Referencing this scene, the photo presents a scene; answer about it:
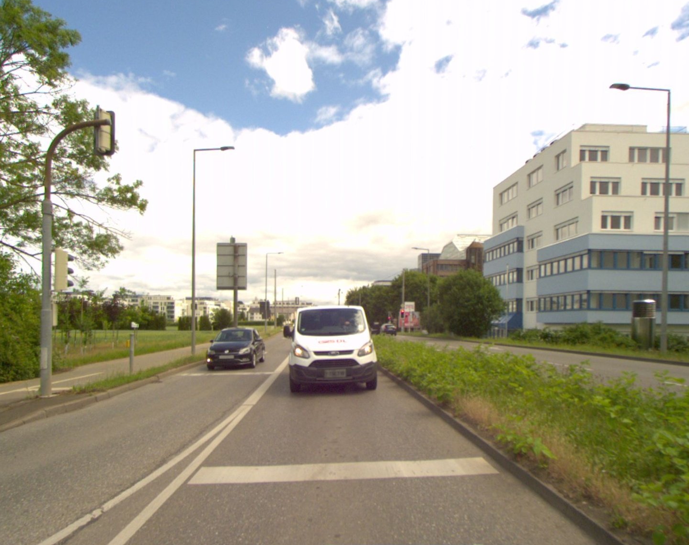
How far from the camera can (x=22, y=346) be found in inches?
547

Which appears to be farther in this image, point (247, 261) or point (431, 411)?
point (247, 261)

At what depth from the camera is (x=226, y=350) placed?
14.4 metres

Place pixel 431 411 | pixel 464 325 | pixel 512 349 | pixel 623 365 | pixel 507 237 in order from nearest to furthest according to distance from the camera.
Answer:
1. pixel 431 411
2. pixel 623 365
3. pixel 512 349
4. pixel 464 325
5. pixel 507 237

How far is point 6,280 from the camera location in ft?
52.3

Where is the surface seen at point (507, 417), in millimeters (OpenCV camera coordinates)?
(2303, 2067, 6031)

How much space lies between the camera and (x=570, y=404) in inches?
239

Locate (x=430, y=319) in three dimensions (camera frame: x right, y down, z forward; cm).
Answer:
(921, 521, 4694)

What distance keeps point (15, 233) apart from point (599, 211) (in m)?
43.5

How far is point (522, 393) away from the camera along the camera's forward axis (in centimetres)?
711

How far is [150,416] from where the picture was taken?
25.6 ft

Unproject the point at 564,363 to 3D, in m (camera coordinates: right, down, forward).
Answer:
(8.13, 3.44, 16.08)

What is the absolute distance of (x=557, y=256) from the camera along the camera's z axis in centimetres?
4523

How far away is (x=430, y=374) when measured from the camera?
336 inches

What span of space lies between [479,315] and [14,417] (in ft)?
110

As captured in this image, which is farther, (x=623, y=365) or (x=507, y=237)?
(x=507, y=237)

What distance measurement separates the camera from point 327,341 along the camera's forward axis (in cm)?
973

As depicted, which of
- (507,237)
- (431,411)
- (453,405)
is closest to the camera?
(453,405)

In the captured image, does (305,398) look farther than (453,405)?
Yes

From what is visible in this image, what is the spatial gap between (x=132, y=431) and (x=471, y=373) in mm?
6881

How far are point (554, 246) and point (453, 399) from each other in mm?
44006

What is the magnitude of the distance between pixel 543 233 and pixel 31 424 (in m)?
51.8

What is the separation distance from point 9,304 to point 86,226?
17.4ft
